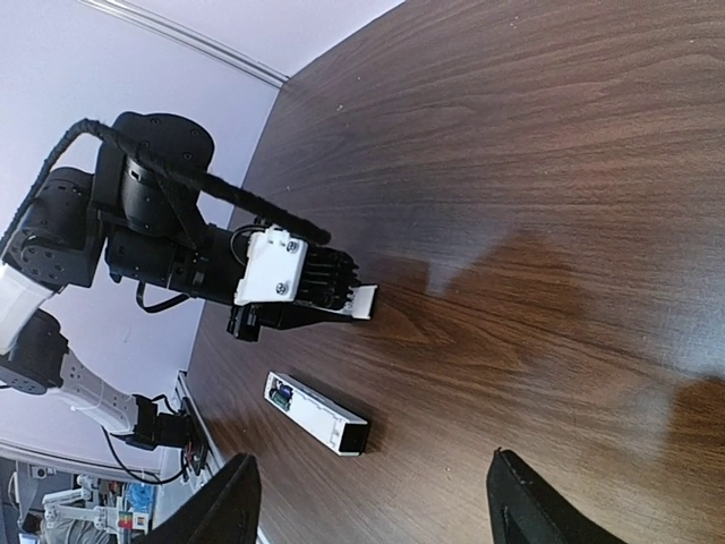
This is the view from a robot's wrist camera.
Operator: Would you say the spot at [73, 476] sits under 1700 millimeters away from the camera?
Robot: Yes
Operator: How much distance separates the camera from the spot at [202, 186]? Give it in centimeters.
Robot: 18.7 centimeters
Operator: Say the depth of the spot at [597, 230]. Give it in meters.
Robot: 0.186 meters
